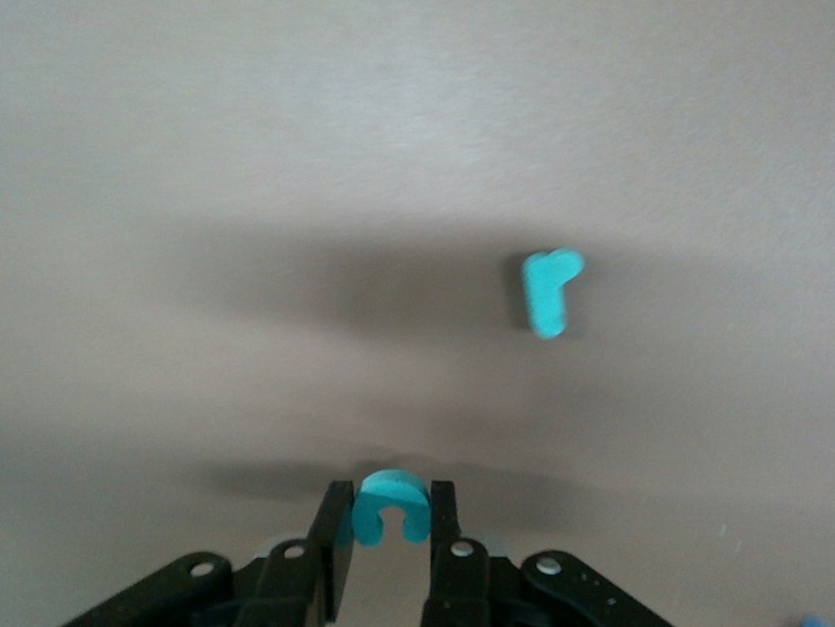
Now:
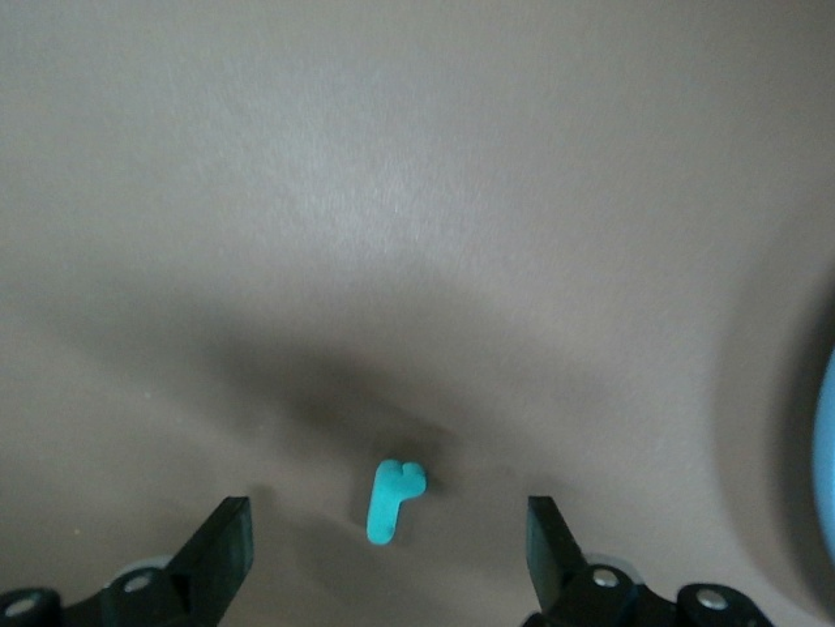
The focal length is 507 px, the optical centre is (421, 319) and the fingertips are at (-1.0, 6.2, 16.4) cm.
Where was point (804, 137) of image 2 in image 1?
out of view
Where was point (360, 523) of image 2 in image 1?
[525, 327]
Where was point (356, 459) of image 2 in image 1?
[497, 278]
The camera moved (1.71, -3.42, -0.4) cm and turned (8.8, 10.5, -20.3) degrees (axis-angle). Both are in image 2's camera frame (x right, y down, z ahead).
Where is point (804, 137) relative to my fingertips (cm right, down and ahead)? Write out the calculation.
Same point in image 1: out of view, so can't triangulate
Depth ≈ 17.0 cm
Right of the camera ≈ 13.0 cm
Down from the camera ≈ -6.1 cm
From the fingertips = (right, down, depth) − fingertips = (13.0, -6.1, 17.0) − (-1.0, 6.2, 16.4) = (14.0, -12.3, 0.6) cm
If I closed now, would that point be between the fingertips? no
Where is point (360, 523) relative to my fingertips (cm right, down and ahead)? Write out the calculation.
Same point in image 1: (525, 327)
Lens distortion: small
Without the rotation = (525, 327) rotated by (-8.8, -10.5, 20.3) degrees = (411, 423)
Disparity in y = 423 − 523 = -100 px
Pixels from centre = 423 − 319 = 104 px
Depth = (focal length × move down − pixels from centre × move ahead) ÷ disparity = (507 × (-3.42) − 104 × (-0.4)) ÷ (-100) = (-1733.94 − (-41.6)) ÷ (-100) = -1692.34 ÷ (-100) = 16.9 cm
Right of the camera = (x − centre x) × depth ÷ focal length = (360 − 421) × 16.9 ÷ 507 = -2.0 cm
Down from the camera = (y − centre y) × depth ÷ focal length = (523 − 319) × 16.9 ÷ 507 = 6.8 cm
From the fingertips = (right, down, depth) − fingertips = (-2.0, 6.8, 16.9) − (-1.0, 6.2, 16.4) = (-1.0, 0.6, 0.5) cm
If I closed now, would that point be between the fingertips? yes
